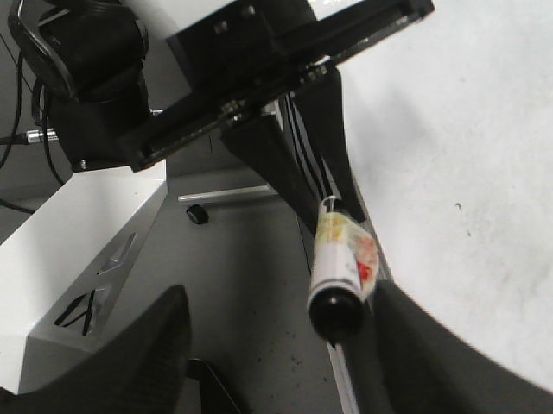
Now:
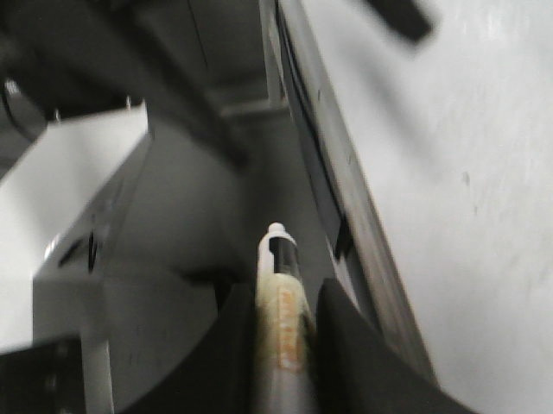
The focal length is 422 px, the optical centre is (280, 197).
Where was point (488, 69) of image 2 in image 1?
[471, 119]
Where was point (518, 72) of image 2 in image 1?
[496, 119]
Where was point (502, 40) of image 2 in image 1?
[481, 97]
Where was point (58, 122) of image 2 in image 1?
[83, 173]
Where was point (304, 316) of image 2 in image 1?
on the gripper
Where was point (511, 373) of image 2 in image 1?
hidden
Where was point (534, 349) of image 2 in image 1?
[530, 351]
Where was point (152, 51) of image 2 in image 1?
moved
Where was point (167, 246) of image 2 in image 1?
hidden
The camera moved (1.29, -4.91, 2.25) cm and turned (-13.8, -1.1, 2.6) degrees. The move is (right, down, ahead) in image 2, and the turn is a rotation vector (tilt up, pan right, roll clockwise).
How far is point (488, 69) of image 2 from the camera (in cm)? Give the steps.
In image 1: (471, 119)
Lens distortion: small
With the camera's turn undone = (471, 119) rotated by (13.8, 1.1, -2.6) degrees = (491, -5)
Parallax in y = -5 - 69 = -74 px
Pixels from centre = -5 - 197 = -202 px
Depth = (focal length × move down - pixels from centre × move ahead) / parallax = (422 × (-4.91) - (-202) × 2.25) / (-74) = (-2072.02 - (-454.5)) / (-74) = -1617.52 / (-74) = 21.9 cm
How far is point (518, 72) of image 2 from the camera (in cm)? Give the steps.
In image 1: (496, 119)
Lens distortion: small
With the camera's turn undone = (496, 119) rotated by (13.8, 1.1, -2.6) degrees = (518, -6)
Parallax in y = -6 - 72 = -78 px
Pixels from centre = -6 - 197 = -203 px
Depth = (focal length × move down - pixels from centre × move ahead) / parallax = (422 × (-4.91) - (-203) × 2.25) / (-78) = (-2072.02 - (-456.75)) / (-78) = -1615.27 / (-78) = 20.7 cm
